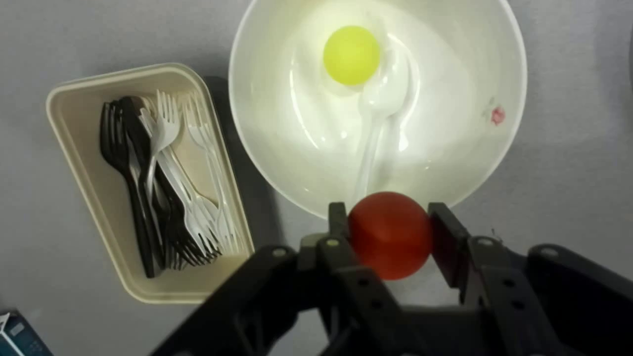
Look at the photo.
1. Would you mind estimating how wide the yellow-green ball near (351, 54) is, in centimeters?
4.0 cm.
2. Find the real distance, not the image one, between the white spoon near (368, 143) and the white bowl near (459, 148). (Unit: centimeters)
6.4 cm.
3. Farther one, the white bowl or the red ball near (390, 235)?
The white bowl.
